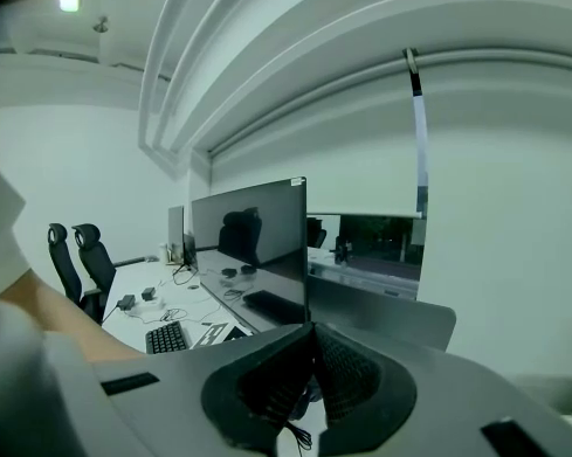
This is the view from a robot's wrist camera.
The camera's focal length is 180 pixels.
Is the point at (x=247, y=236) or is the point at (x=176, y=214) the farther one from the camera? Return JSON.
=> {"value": "point at (x=176, y=214)"}
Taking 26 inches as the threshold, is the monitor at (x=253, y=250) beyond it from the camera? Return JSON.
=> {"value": false}
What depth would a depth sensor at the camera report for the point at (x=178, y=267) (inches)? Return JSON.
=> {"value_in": 53.2}
